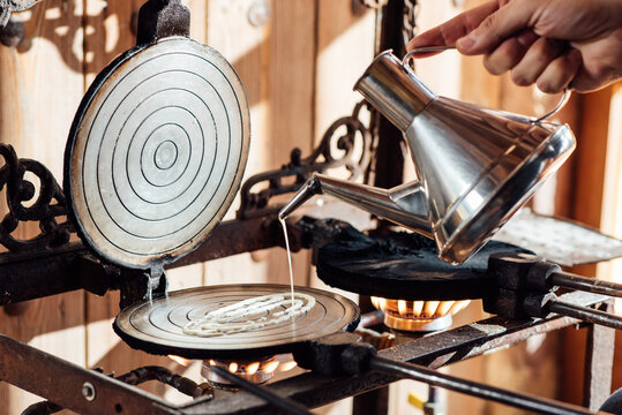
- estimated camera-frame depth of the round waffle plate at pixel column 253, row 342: 1005 millimetres.
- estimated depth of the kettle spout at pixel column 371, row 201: 1049 millimetres.
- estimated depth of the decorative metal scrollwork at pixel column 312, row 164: 1375 millimetres.
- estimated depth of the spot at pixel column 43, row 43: 1246 millimetres.
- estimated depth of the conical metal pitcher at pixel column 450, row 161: 971 millimetres.
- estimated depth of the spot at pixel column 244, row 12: 1428 millimetres.
